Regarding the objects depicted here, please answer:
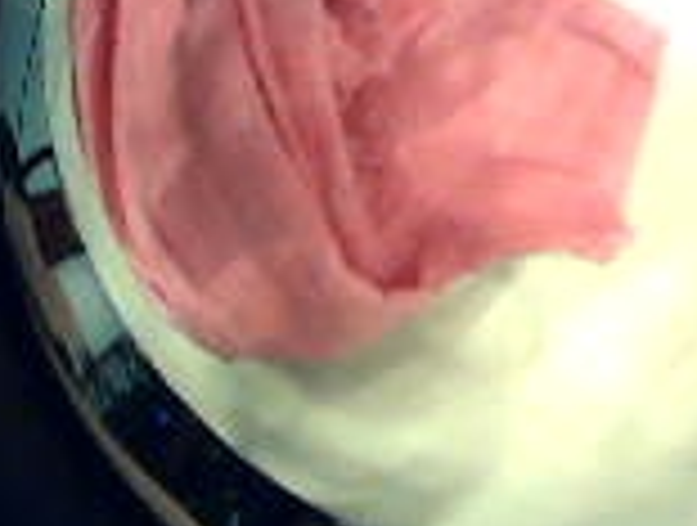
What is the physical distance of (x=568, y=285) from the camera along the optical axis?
189mm

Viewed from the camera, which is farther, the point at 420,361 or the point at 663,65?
the point at 420,361

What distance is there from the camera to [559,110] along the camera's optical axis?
140 millimetres

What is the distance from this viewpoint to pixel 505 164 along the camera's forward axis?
157 mm

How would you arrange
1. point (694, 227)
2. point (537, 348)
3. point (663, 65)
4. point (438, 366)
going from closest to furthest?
1. point (663, 65)
2. point (694, 227)
3. point (537, 348)
4. point (438, 366)

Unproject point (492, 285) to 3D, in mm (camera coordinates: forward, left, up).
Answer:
(205, -81, -16)

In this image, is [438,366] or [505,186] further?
[438,366]

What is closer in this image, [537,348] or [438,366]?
[537,348]

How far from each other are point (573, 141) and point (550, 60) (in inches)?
1.84

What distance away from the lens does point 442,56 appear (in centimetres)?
14.4

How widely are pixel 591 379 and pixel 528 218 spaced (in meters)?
0.15

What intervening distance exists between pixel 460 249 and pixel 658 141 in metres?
0.13

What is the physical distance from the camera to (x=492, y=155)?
0.16 meters

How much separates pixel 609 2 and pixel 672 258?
6.83 inches

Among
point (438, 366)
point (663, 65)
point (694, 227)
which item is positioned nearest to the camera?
point (663, 65)

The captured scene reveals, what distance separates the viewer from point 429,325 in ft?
0.76

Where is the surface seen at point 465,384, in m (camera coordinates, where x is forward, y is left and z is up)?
(0.247, -0.068, -0.086)

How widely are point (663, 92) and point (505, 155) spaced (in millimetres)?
104

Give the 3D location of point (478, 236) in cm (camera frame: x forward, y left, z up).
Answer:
(15.3, -5.6, 1.0)

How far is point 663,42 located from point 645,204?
0.10 meters

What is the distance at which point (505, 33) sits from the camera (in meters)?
0.13

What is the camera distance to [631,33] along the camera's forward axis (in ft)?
0.33

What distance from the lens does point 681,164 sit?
129 mm
